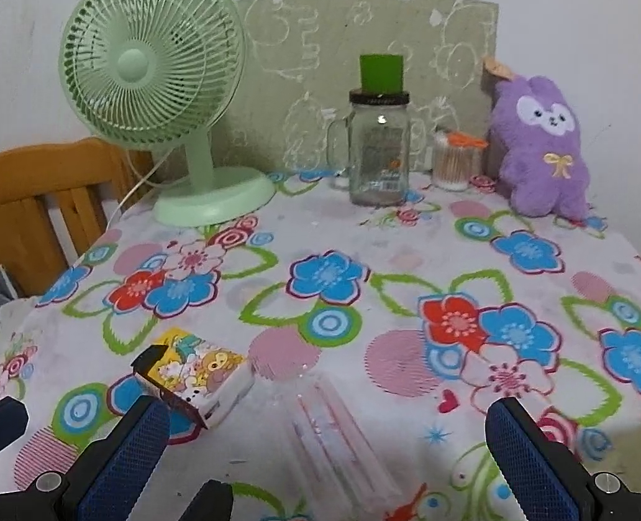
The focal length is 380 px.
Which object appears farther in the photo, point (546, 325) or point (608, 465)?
point (546, 325)

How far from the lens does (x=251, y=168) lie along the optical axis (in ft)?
2.00

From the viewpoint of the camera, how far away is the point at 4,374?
0.25 meters

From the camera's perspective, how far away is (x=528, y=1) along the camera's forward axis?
411 mm

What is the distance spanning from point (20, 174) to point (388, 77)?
2.342 feet

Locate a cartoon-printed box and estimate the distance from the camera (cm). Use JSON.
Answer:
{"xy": [194, 372], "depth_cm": 22.9}

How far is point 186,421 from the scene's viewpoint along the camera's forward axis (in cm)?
22.0

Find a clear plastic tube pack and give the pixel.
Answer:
(336, 450)

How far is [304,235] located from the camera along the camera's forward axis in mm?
417

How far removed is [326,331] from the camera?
0.29 metres

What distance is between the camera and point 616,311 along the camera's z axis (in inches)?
10.93

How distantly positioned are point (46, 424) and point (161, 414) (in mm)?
204

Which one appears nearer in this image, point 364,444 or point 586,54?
point 364,444

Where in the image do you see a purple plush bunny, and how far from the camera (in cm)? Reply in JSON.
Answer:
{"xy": [545, 152], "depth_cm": 41.5}

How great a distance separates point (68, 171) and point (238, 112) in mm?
343

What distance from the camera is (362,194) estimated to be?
462mm

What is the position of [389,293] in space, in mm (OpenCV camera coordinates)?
(58, 28, 321)

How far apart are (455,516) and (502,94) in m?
0.51

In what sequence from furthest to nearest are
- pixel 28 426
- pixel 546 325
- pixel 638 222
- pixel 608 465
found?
1. pixel 638 222
2. pixel 546 325
3. pixel 28 426
4. pixel 608 465

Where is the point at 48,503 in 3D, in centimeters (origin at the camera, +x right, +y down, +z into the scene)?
(-5.8, 4.9, 5.3)
